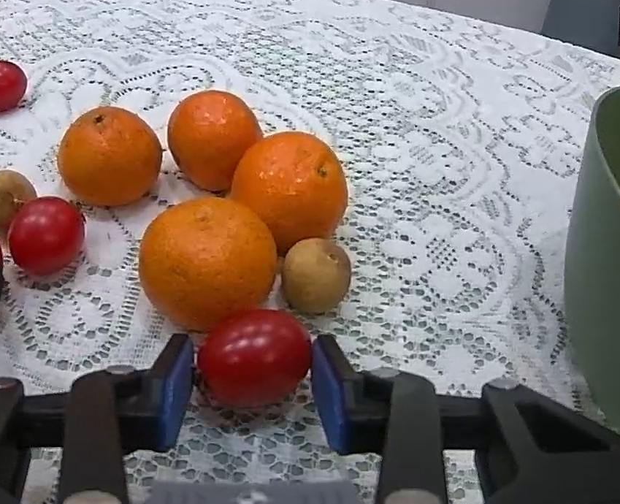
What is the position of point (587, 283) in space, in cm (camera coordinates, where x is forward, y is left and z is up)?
(16.8, -9.4, -1.2)

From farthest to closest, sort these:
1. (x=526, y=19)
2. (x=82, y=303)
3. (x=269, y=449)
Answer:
(x=526, y=19)
(x=82, y=303)
(x=269, y=449)

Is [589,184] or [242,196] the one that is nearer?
[589,184]

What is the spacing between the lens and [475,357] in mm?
199

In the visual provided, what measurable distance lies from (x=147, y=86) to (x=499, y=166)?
0.687ft

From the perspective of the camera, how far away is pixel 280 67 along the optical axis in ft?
1.12

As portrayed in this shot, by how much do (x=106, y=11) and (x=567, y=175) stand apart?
14.15 inches

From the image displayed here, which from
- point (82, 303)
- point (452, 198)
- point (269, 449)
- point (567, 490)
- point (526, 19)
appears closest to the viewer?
point (567, 490)

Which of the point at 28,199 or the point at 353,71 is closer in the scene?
the point at 28,199

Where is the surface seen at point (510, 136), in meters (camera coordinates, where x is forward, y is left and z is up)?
(0.319, -0.125, 0.070)

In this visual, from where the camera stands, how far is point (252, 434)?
0.17 metres

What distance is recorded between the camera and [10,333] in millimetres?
175

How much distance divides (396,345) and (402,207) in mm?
78

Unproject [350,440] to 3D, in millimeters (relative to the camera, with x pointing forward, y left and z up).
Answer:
(108, -9, -39)

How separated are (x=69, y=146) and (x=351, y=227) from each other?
126mm

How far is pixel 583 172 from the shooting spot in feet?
0.57

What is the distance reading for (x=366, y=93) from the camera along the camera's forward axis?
1.083ft

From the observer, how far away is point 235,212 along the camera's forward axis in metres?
0.18

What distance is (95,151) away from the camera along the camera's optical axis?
207 millimetres

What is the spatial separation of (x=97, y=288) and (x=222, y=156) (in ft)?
0.24

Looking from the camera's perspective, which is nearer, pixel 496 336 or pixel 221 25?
pixel 496 336

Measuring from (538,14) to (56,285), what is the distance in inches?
62.76

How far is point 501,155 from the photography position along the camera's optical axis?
0.991 feet
